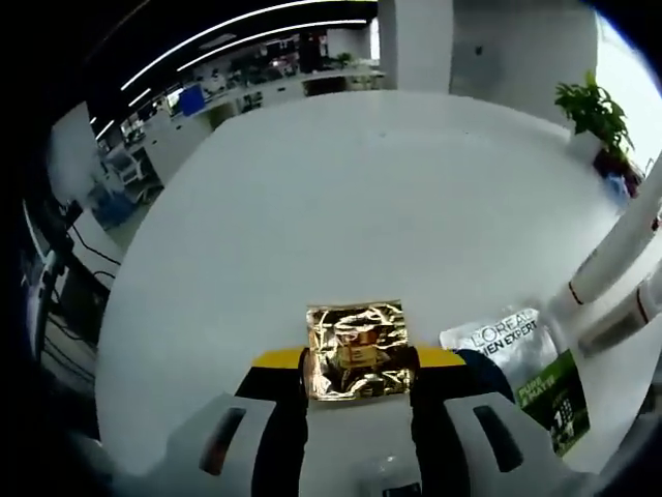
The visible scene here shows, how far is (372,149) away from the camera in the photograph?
12.40 inches

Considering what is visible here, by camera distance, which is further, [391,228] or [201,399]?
[391,228]

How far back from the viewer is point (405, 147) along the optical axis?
31.7cm

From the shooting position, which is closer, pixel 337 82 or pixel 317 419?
pixel 317 419

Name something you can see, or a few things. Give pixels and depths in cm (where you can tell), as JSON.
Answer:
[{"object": "small gold foil-wrapped box", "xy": [356, 347], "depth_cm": 11.9}, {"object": "white table", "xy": [341, 207], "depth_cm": 22.7}, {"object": "green-and-black sachet", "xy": [554, 400]}, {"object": "plant", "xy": [595, 109]}]

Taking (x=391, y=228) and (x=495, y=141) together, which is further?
(x=495, y=141)

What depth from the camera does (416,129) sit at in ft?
1.23

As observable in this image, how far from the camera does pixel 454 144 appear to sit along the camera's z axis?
1.090 ft

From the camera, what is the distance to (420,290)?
16.1cm

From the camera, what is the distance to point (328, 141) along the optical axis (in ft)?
1.14

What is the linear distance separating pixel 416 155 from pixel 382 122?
176 mm

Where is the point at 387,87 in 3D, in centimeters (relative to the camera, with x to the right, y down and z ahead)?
(42.0, -199.6, 203.0)

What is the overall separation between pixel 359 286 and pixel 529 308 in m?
0.15

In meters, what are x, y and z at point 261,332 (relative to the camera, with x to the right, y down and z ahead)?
(-0.068, 0.058, 0.146)

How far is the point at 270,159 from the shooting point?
1.057ft

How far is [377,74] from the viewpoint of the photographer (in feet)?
5.42

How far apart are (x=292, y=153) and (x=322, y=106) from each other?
365mm

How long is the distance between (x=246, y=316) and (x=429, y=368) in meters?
0.14
